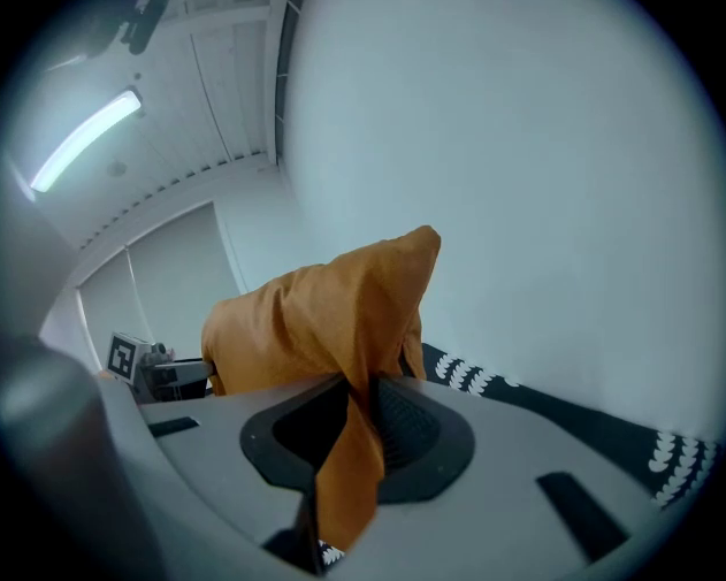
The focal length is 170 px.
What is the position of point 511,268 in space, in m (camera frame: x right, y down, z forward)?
(0.304, -0.044, 0.291)

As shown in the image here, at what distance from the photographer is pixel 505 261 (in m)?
0.30

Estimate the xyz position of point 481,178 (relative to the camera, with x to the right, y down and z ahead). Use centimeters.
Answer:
(24.1, -22.8, 27.8)

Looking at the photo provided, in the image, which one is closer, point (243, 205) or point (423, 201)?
point (423, 201)

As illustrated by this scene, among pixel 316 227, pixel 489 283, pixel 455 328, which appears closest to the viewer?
pixel 489 283

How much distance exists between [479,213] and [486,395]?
43.5 cm

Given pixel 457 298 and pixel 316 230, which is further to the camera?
pixel 316 230

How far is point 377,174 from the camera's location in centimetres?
55.9

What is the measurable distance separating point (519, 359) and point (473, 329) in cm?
14.4

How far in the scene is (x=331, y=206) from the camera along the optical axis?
1.05 meters

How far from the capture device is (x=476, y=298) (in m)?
0.39

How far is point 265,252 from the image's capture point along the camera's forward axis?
2027 millimetres

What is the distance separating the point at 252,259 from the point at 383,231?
1.98m

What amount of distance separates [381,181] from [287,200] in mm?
2019

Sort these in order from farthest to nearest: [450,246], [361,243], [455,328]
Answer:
1. [361,243]
2. [455,328]
3. [450,246]

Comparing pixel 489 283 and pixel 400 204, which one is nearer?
pixel 489 283

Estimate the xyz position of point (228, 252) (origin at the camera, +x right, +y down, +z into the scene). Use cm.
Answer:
(-170.6, -47.9, 186.7)

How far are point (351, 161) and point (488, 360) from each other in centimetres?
90.0

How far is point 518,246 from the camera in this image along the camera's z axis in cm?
26.5

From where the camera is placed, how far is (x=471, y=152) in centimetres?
26.8

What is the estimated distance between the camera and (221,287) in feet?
6.33

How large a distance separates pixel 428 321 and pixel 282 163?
103.03 inches

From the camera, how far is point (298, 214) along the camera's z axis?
211.5cm
